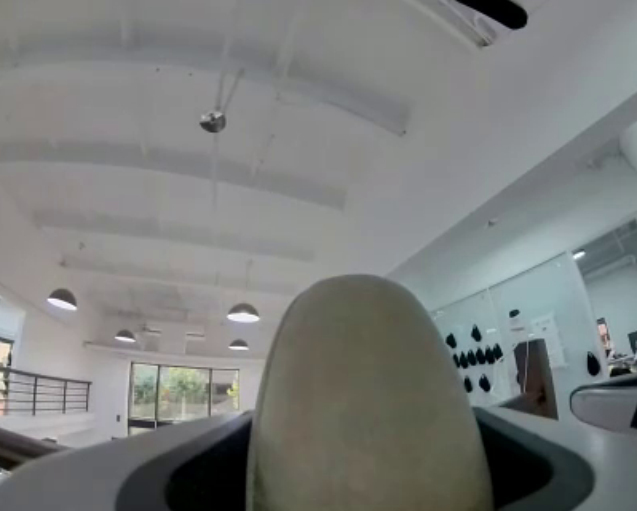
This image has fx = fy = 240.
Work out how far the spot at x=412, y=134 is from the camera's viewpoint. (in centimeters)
234.5cm.
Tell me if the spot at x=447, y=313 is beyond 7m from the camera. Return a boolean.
False
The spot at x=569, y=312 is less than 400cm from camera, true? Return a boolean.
True
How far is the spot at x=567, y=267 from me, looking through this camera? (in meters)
2.009m.
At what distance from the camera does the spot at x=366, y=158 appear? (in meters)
3.076m.
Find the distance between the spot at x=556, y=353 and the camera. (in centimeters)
186.7cm.
